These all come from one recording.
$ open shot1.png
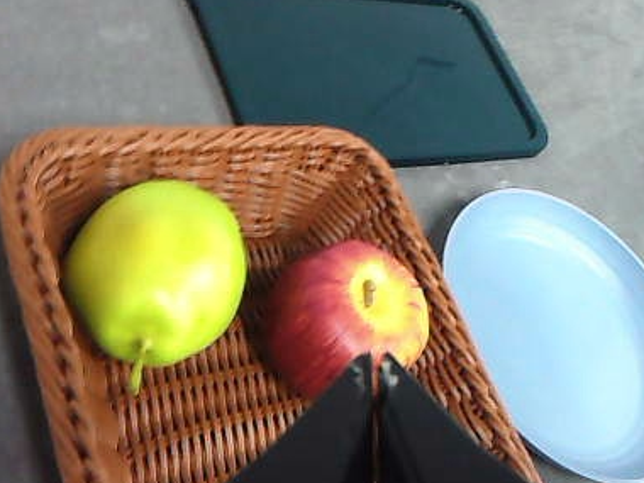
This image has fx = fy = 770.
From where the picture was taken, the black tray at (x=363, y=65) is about 55.3 centimetres away.
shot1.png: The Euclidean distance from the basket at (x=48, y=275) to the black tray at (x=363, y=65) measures 32.0 centimetres.
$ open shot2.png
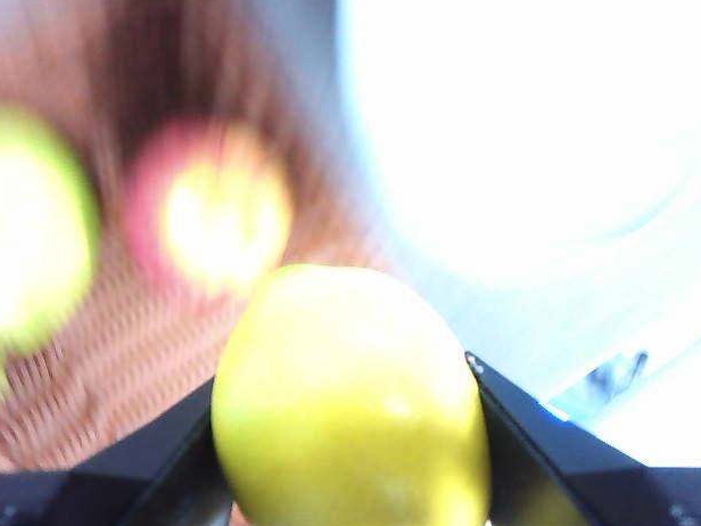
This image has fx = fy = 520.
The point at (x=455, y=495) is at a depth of 9.0 centimetres.
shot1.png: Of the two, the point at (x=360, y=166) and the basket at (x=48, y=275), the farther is the point at (x=360, y=166).
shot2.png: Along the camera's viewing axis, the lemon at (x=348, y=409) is 8.6 centimetres out.
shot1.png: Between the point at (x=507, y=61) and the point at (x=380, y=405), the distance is 57.3 centimetres.
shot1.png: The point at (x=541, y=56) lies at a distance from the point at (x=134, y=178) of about 45.1 centimetres.
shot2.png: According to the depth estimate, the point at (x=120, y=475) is 7.7 centimetres from the camera.
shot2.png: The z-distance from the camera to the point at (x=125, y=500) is 7.5 centimetres.
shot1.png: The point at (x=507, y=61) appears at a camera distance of 63.7 centimetres.
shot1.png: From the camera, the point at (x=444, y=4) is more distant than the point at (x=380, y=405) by 53.4 centimetres.
